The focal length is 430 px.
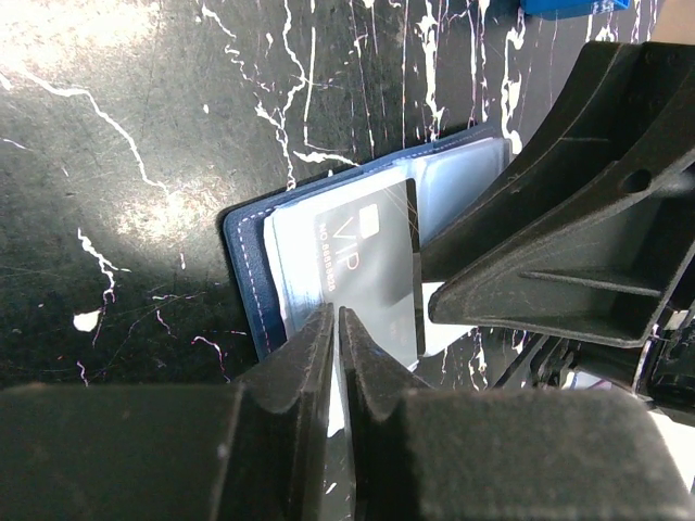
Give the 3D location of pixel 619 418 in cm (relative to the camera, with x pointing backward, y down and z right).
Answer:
(-3.2, 1.2, 2.1)

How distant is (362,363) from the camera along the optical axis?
0.093m

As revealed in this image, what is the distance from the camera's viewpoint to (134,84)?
0.102 m

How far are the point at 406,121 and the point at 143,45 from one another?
10.6 centimetres

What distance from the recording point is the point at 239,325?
140 millimetres

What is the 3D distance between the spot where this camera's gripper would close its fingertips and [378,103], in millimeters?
82

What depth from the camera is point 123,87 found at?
0.100 metres

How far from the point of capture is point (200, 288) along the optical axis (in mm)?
127

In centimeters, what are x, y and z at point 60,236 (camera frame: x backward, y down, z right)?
(-9.8, -0.7, -6.5)

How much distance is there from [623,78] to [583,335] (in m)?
0.100

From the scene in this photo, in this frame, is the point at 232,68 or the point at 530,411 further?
the point at 232,68

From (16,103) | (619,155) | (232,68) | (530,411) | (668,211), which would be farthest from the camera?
(619,155)

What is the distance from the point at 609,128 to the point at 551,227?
59 millimetres

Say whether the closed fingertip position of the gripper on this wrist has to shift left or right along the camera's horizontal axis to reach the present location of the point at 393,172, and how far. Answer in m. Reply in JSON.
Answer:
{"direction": "right", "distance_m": 0.023}

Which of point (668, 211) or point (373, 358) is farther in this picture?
point (668, 211)

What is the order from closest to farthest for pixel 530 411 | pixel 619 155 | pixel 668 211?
pixel 530 411 < pixel 668 211 < pixel 619 155

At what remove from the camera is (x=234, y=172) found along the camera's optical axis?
0.126 m

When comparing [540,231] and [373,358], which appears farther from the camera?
[540,231]

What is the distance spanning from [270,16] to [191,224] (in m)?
0.065

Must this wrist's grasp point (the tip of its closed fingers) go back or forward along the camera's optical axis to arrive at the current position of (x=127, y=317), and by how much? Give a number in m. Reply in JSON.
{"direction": "back", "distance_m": 0.036}

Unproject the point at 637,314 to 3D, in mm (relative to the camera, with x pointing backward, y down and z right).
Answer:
(-158, 19, 112)

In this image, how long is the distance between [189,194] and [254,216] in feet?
0.066

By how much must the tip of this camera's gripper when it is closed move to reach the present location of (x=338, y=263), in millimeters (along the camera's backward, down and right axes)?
(-1, -18, 1)

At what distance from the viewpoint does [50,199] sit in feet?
0.313

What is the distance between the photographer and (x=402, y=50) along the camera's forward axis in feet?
0.542

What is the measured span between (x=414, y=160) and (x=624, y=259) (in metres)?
0.088

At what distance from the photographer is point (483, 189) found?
0.680 feet
